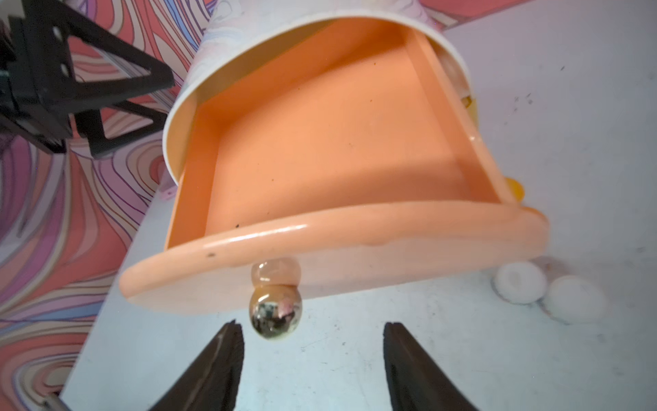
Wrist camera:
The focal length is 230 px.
fingertips → the round gold knob (millimeters): 21
